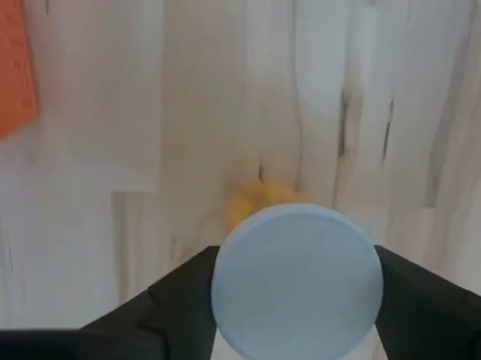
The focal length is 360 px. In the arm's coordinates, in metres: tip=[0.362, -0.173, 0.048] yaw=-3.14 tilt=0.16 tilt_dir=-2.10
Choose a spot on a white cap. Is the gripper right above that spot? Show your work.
White cap: at (296, 290)
Going straight down, the gripper lands at: (293, 259)
Gap right in the image ≈ -0.003 m
Gap up in the image ≈ 0.000 m
Image right, in the arm's axes = (cos(yaw), sin(yaw)) = (cos(-3.14), sin(-3.14)) = (-1.000, -0.002)
Image up, in the arm's axes = (-sin(yaw), cos(yaw)) = (0.002, -1.000)
Move = gap right * image right + gap up * image up = -0.003 * (-1.000, -0.002) + 0.000 * (0.002, -1.000) = (0.003, 0.000) m
Goal = tip + move = (0.362, -0.173) + (0.003, 0.000) = (0.365, -0.173) m
Distance to move = sqrt(0.003^2 + 0.000^2) = 0.003 m
Lined up (within 0.02 m)? 0.003 < 0.02, so yes
